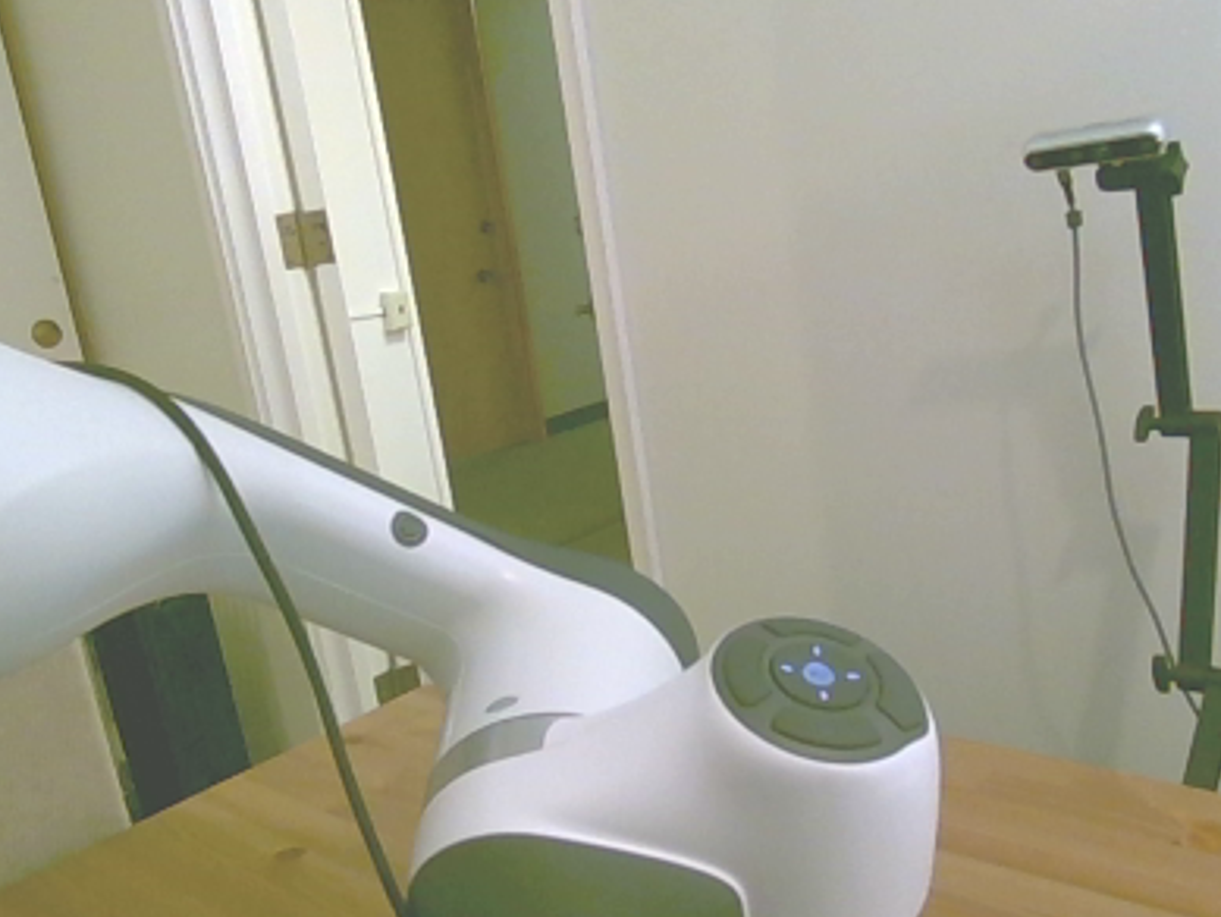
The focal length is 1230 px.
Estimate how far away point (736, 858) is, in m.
0.378
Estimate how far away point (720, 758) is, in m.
0.369
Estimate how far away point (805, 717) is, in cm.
36.8
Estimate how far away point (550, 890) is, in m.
0.369
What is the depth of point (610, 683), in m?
0.432
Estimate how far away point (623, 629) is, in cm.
45.9
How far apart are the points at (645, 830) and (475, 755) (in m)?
0.066
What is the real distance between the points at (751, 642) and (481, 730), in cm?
9.8
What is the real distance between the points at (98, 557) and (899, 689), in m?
0.241
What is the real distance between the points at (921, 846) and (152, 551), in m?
0.256
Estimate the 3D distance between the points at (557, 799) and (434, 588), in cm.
11.3
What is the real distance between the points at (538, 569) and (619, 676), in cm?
6.2
